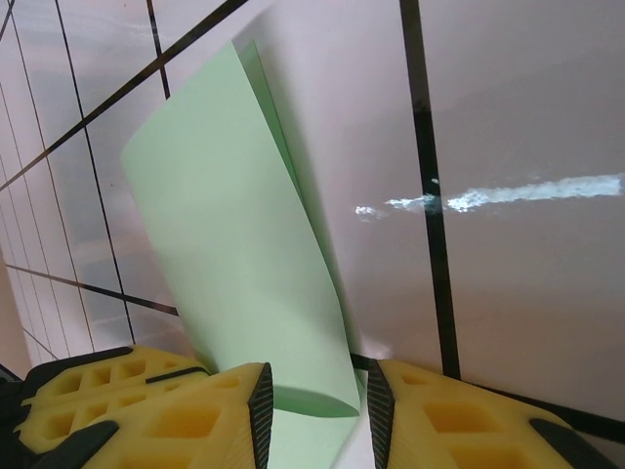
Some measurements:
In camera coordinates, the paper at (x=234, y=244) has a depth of 12.7 cm.
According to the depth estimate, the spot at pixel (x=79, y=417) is 13.4 cm from the camera.
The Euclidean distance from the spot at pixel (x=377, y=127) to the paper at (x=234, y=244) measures 6.5 cm.
